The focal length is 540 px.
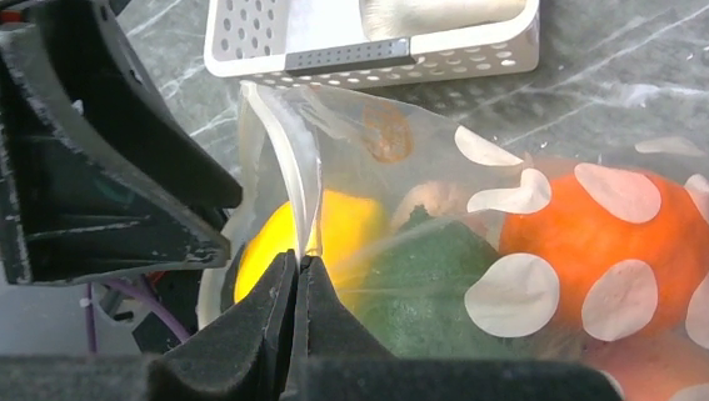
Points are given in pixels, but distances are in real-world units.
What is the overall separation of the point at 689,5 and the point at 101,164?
32.6 cm

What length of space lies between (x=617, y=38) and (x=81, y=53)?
29.8cm

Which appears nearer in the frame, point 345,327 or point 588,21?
point 345,327

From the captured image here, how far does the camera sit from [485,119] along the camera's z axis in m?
0.357

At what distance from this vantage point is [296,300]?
0.108 meters

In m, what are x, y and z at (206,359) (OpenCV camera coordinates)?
(-0.021, 0.023, 0.076)

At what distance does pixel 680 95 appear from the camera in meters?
0.314

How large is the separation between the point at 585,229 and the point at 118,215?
0.174 m

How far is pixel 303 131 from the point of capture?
158 millimetres

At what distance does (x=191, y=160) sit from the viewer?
260 millimetres

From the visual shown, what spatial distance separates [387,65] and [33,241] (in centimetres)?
20.3

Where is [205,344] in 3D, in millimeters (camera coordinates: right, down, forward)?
(-23, 22, 83)

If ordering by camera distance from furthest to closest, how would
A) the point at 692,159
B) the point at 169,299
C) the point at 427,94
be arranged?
the point at 169,299 → the point at 427,94 → the point at 692,159

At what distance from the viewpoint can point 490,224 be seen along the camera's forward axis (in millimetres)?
188

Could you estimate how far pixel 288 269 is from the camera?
12.8cm

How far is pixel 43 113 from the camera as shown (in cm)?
18.2

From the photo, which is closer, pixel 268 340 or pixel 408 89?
pixel 268 340
